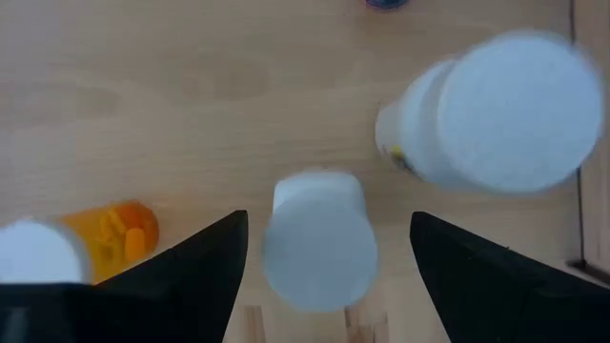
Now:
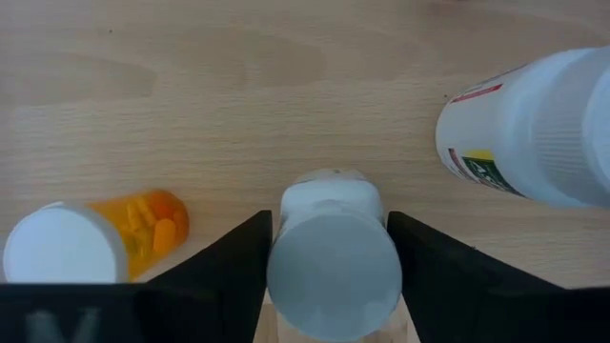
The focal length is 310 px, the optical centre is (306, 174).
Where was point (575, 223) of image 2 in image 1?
[504, 204]
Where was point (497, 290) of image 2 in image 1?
on the gripper
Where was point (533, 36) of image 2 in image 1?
[452, 42]
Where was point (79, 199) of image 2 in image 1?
[57, 216]
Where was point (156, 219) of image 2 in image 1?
[127, 229]
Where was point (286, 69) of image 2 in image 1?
[238, 84]
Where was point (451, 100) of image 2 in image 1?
[382, 105]
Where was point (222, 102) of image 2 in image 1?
[183, 118]
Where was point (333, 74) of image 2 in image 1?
[280, 87]
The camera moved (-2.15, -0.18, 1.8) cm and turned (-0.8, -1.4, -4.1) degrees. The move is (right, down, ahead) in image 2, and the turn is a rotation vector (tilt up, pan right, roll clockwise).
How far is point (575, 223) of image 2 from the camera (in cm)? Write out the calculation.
In image 1: (504, 204)
Lens distortion: small
Corrected for the turn = (504, 204) rotated by (0.8, 1.4, 4.1) degrees = (512, 215)
Disparity in x = 512 - 575 = -63 px
Pixels from centre = 512 - 306 = 206 px
Depth = (focal length * move right - pixels from centre * move ahead) / disparity = (310 * (-2.15) - 206 * 1.8) / (-63) = (-666.5 - 370.8) / (-63) = -1037.3 / (-63) = 16.5 cm
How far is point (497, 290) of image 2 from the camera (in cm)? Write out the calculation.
In image 1: it moves with the camera, so can't triangulate
Depth ~ 5.8 cm
